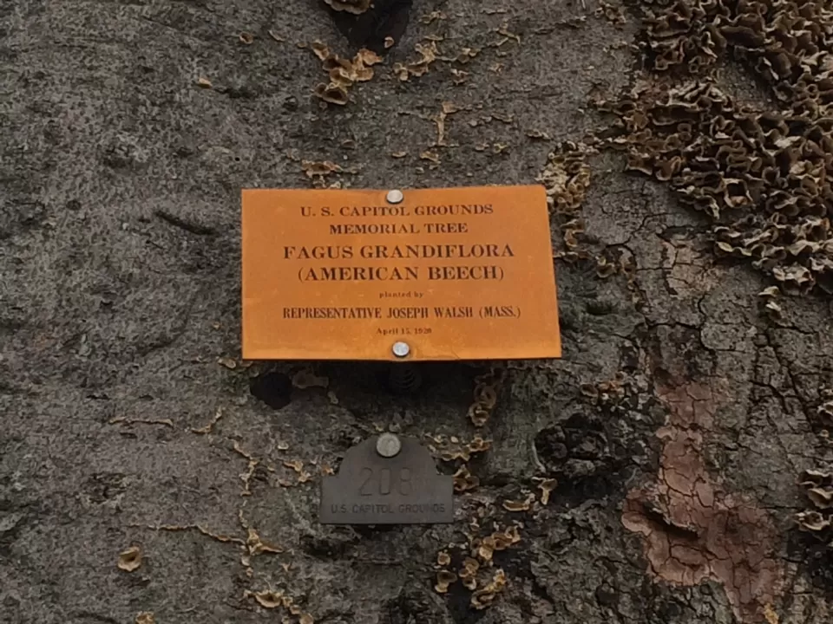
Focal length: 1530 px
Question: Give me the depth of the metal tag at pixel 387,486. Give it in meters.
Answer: 0.738m.

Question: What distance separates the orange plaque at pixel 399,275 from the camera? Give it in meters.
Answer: 0.754m.

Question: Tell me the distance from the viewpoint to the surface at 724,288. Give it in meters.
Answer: 0.790m.

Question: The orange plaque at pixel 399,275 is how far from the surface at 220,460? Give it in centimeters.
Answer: 12.6cm.

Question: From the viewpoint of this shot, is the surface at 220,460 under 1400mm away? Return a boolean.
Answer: True

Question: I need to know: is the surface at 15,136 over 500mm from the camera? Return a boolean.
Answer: True

